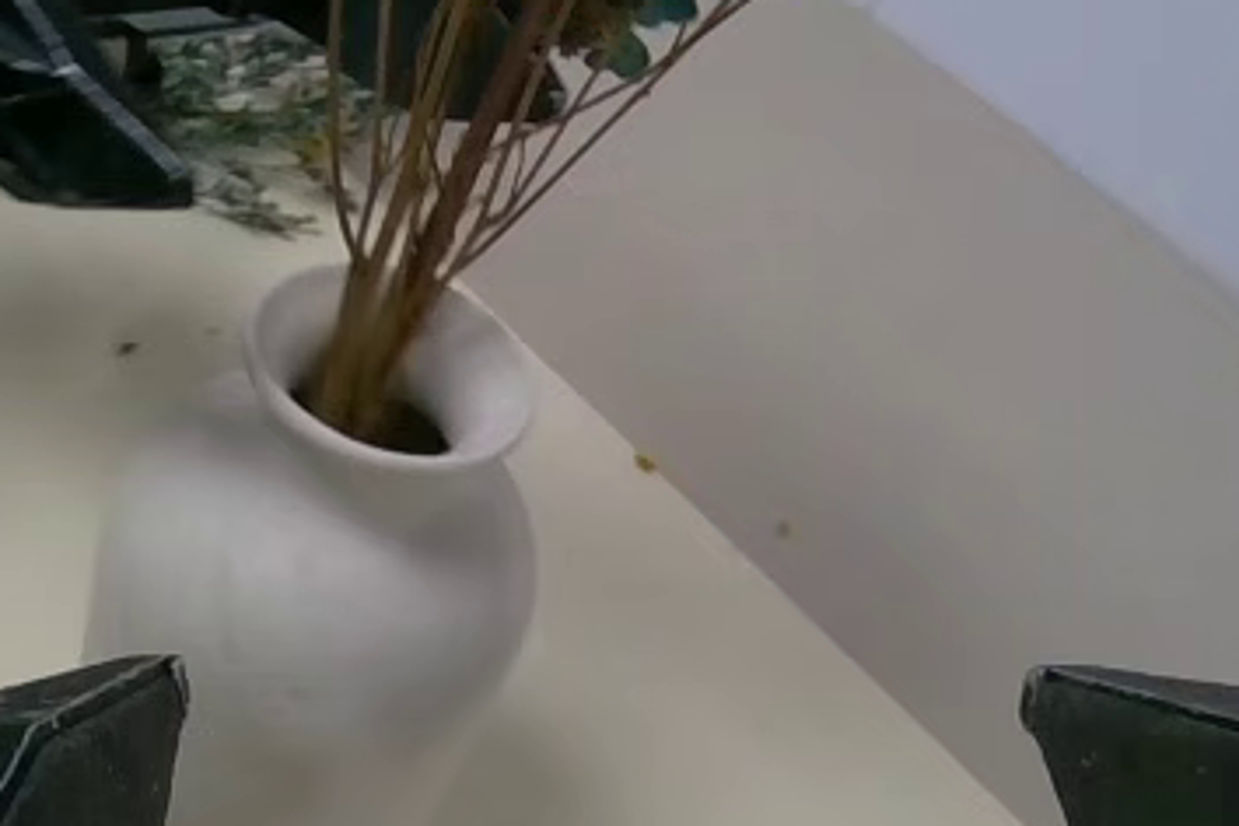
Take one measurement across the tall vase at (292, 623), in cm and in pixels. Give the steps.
Physical size ≈ 7.3 cm
Endpoints: (97, 585), (509, 667)
Apparent size = sqrt((509 - 97)^2 + (667 - 585)^2) = 420 px
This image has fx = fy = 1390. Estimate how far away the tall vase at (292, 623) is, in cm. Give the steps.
Distance from the camera = focal length * physical size / apparent size = 1390 * 7.3 / 420 = 24.2 cm
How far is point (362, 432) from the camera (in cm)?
23.4
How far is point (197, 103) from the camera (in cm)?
47.2
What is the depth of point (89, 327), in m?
0.41
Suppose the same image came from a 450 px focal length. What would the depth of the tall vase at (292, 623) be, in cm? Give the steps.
Distance from the camera = focal length * physical size / apparent size = 450 * 7.3 / 420 = 7.8 cm
